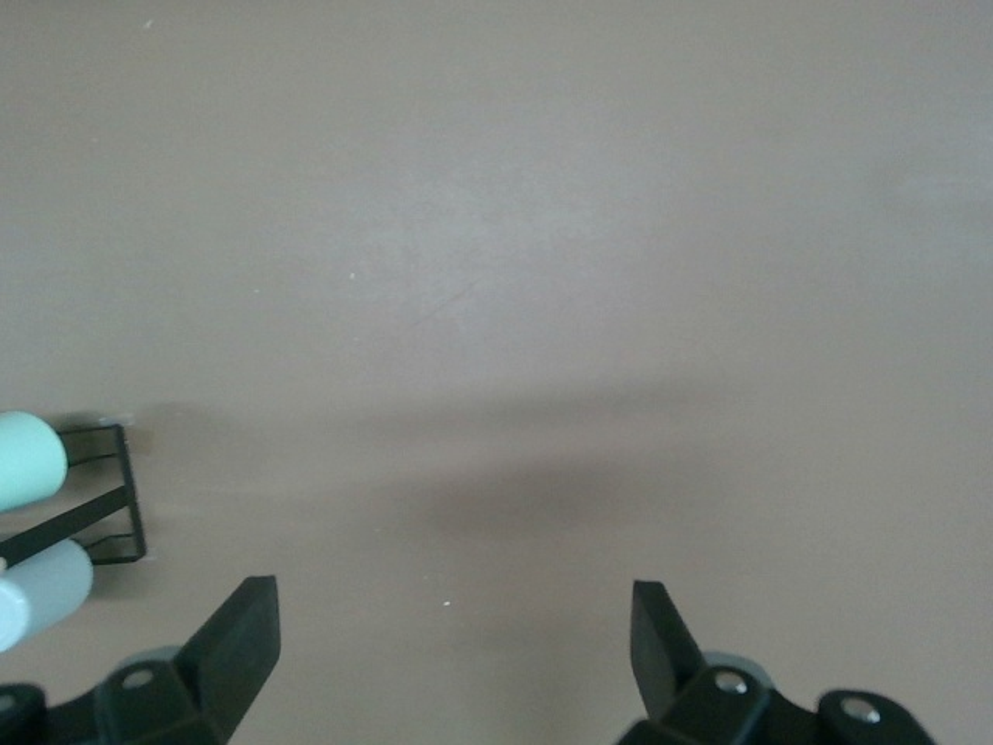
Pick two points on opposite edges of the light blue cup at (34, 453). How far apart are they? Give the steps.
Physical size ≈ 6.5 cm
Edges: (34, 416), (34, 500)
Size in the image = 500 − 416 = 84 px
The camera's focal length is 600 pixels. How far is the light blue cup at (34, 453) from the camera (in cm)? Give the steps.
Distance from the camera = focal length × physical size / size in the image = 600 × 6.5 / 84 = 46.4 cm
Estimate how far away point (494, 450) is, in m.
0.570
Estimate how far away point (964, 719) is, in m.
0.613
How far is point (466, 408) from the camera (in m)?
0.565
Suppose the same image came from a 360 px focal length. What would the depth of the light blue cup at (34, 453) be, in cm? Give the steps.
Distance from the camera = focal length × physical size / size in the image = 360 × 6.5 / 84 = 27.9 cm
